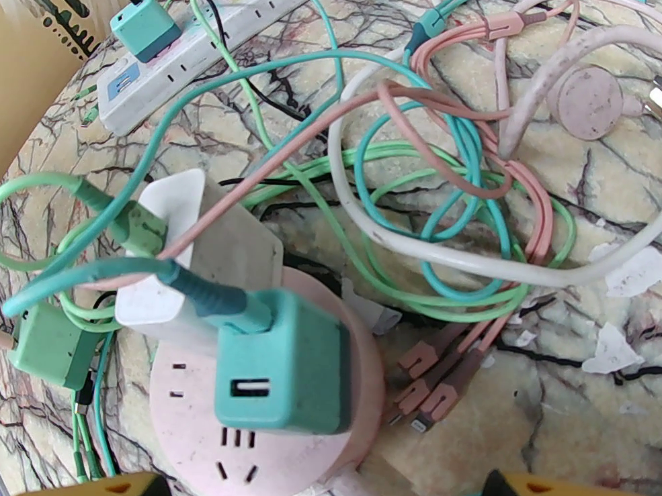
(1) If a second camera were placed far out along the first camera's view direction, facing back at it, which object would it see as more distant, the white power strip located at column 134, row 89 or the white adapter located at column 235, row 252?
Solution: The white adapter.
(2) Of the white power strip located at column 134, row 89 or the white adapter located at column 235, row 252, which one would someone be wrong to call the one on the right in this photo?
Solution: The white power strip.
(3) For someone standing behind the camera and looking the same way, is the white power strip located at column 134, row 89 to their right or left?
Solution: Left.
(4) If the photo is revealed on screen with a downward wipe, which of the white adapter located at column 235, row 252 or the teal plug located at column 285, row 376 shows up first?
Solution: The white adapter.
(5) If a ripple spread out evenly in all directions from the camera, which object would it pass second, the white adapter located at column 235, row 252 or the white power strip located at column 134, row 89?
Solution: The white power strip.
